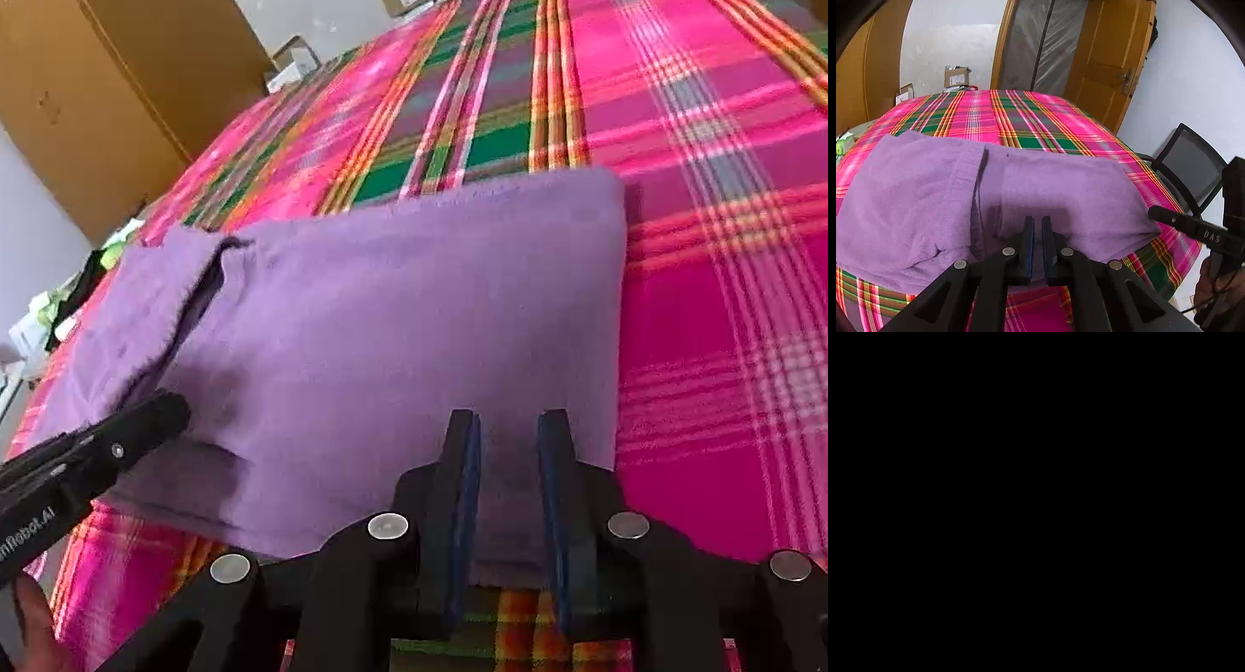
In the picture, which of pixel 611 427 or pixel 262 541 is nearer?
pixel 611 427

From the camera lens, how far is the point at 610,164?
8.45 inches

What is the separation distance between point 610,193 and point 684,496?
113 millimetres

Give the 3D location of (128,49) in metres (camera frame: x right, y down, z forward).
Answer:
(-0.835, -0.743, 1.123)

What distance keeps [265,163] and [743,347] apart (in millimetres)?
470

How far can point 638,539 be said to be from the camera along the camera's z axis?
0.072 m

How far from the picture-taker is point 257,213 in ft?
1.299

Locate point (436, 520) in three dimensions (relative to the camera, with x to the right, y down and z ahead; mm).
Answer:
(3, 31, 84)

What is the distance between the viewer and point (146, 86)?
119.1cm

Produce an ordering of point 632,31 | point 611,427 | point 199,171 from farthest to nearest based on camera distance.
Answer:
point 199,171 → point 632,31 → point 611,427

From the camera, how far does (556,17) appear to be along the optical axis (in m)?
0.380

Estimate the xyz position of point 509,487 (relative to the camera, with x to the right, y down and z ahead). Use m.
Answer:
(0.025, 0.042, 0.137)

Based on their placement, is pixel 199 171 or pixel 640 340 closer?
pixel 640 340

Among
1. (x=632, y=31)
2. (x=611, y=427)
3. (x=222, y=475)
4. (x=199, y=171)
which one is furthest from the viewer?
(x=199, y=171)

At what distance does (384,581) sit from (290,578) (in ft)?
0.055

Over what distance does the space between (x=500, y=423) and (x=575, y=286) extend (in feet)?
0.163

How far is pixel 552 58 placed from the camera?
321mm

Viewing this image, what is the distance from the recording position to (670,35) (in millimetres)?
264

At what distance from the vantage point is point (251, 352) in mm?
227

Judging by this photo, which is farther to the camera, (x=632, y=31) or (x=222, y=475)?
(x=632, y=31)

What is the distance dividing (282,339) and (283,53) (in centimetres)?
169.0

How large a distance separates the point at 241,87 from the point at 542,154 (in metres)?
1.572

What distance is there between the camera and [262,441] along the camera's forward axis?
0.618 ft
